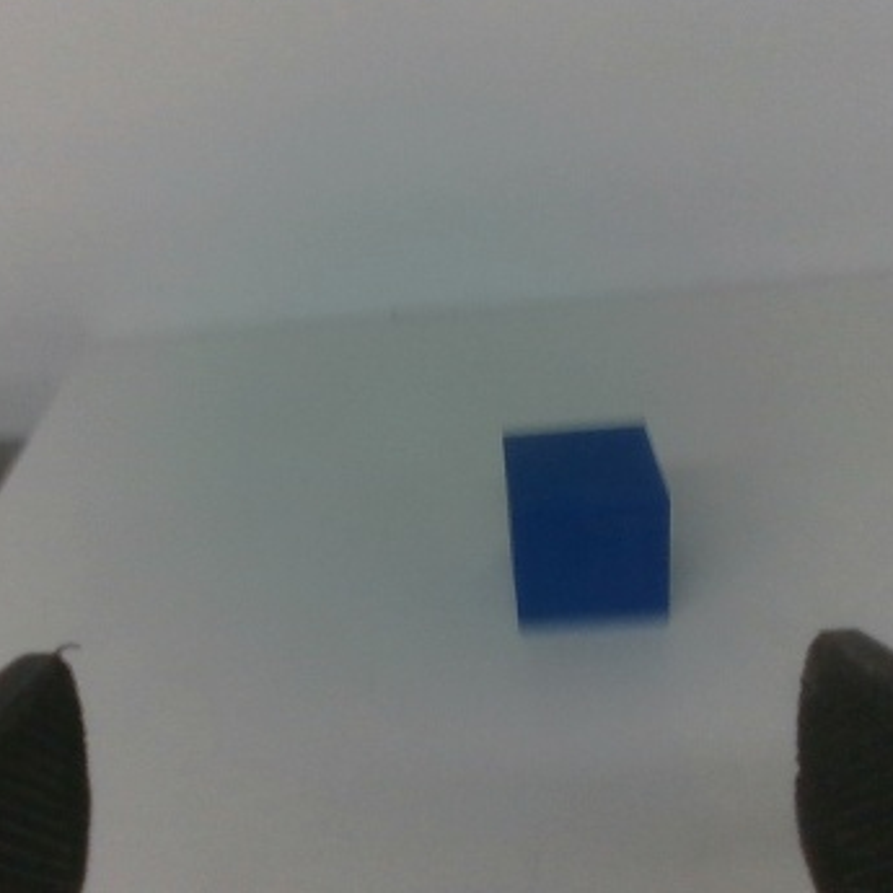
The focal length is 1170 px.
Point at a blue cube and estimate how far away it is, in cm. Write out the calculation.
Location: (583, 521)
Edge pixels: (582, 425), (598, 621)
Size in pixels = sqrt((598 - 582)**2 + (621 - 425)**2) = 197 px
Actual size ~ 6.7 cm
Distance from the camera = focal length * actual size / size in pixels = 1170 * 6.7 / 197 = 39.8 cm
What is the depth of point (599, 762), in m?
0.347
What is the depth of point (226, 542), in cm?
46.7
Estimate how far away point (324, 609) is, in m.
0.422
